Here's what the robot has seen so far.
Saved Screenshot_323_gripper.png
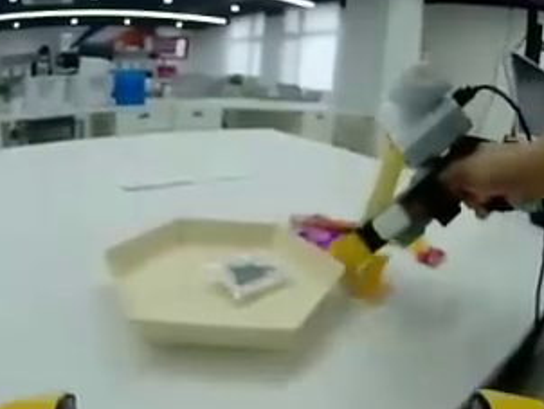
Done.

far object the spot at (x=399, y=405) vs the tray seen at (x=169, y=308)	tray seen at (x=169, y=308)
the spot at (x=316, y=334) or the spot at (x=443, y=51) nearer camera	spot at (x=316, y=334)
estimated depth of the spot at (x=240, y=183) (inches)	28.4
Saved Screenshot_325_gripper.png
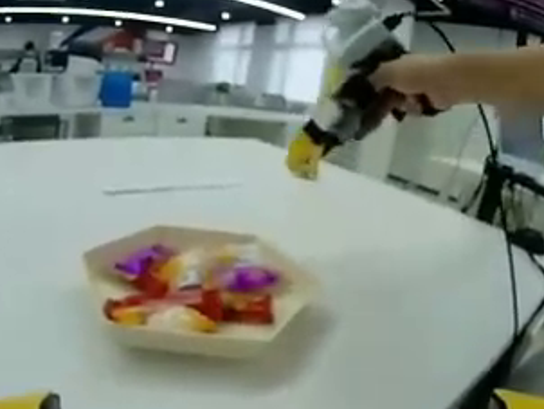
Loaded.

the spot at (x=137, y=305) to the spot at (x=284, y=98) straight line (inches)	180.5
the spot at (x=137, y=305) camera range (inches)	10.8
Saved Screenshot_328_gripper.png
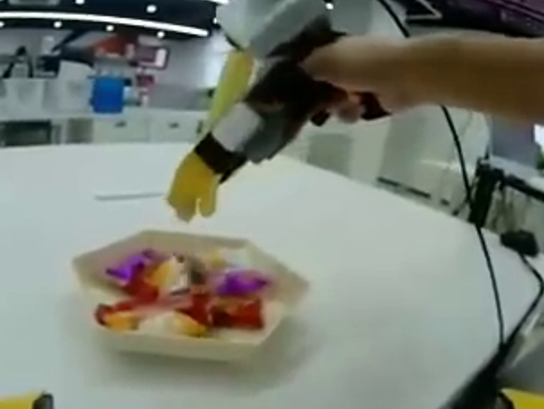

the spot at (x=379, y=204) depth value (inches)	33.5
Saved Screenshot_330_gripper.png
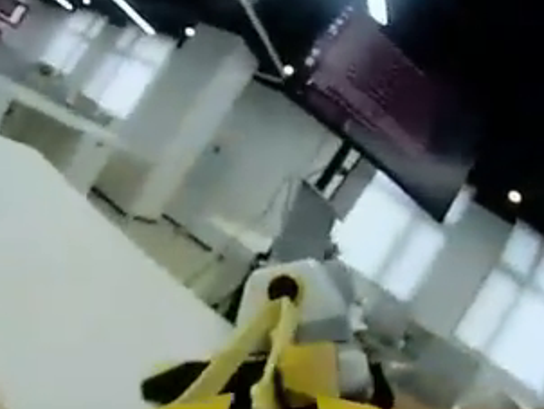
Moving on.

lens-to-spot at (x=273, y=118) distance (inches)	198.2
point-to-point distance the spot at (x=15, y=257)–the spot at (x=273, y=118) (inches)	186.0
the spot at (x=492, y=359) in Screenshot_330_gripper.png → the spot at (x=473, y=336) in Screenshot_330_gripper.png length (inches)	16.1
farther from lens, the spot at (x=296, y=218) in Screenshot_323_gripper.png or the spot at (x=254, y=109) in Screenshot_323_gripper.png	spot at (x=254, y=109) in Screenshot_323_gripper.png
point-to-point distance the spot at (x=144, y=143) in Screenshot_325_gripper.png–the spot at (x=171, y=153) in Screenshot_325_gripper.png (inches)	6.7
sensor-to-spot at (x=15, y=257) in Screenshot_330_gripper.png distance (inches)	19.5
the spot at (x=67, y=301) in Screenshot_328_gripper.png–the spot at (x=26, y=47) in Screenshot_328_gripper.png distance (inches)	258.6
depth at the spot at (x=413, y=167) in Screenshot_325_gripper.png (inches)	183.1
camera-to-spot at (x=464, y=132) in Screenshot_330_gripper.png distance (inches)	40.8
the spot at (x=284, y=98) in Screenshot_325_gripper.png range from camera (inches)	182.4
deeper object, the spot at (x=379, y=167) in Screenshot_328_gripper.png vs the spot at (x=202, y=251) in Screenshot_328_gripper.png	spot at (x=379, y=167) in Screenshot_328_gripper.png
